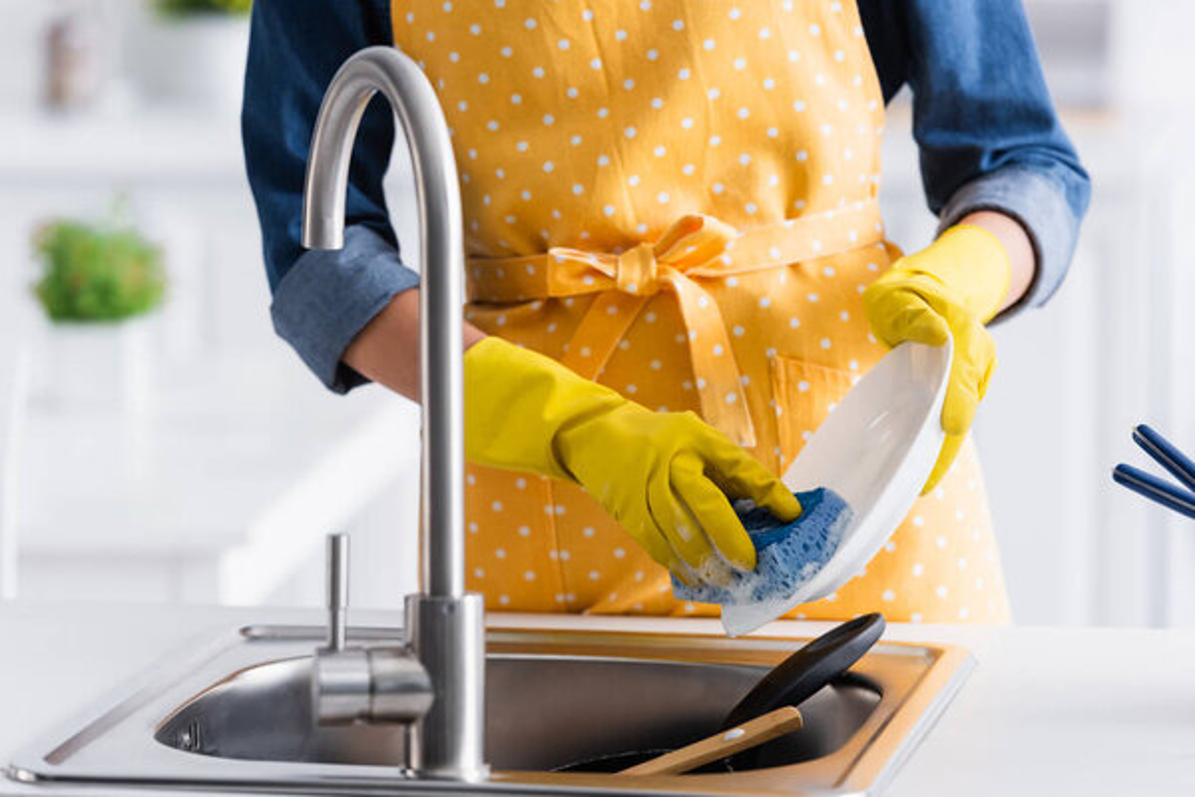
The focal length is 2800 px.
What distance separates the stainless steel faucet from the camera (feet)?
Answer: ~5 ft.
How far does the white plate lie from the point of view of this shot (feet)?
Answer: ~6 ft.
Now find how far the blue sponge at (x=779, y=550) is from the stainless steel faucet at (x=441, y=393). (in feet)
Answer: ~1 ft.
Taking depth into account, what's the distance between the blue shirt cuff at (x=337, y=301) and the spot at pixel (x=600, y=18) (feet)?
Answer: ~1 ft.
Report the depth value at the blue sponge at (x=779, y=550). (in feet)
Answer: ~6 ft.
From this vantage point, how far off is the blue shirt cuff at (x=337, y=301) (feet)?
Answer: ~7 ft.
